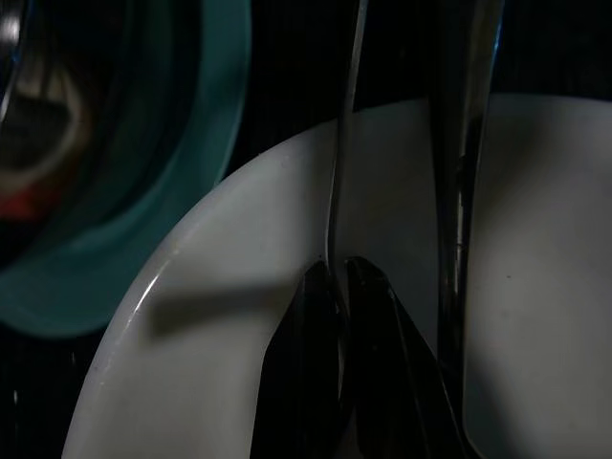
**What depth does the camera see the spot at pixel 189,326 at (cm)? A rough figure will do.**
12

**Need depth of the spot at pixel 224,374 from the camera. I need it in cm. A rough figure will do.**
12

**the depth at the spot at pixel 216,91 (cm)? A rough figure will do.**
14

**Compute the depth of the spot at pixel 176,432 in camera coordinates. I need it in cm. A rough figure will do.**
12

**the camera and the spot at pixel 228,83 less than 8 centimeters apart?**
no

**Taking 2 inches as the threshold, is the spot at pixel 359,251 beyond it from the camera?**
yes

